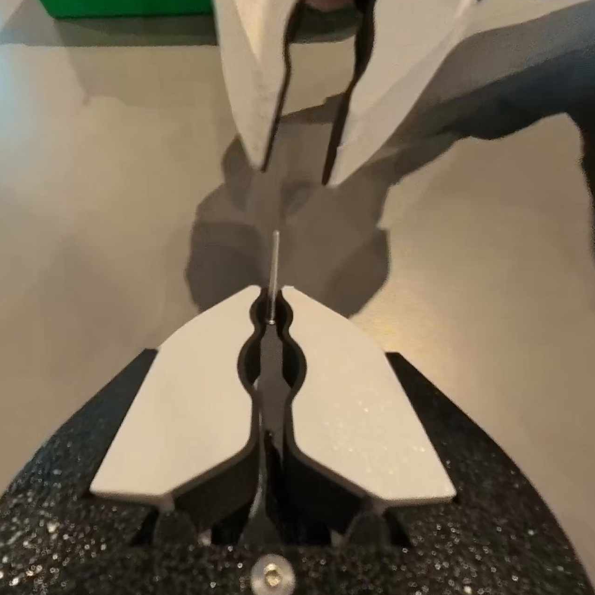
The picture puts pixel 345,217 at a depth of 206mm.
The picture puts pixel 491,272 at a depth of 186mm.
The picture puts pixel 478,315 at a depth of 175mm.
The picture puts pixel 140,29 at a depth of 312mm.
The picture puts pixel 564,254 at a depth of 191mm.
The picture puts pixel 388,515 at a depth of 61mm.
The distance of pixel 345,217 from pixel 444,66 is about 148mm.
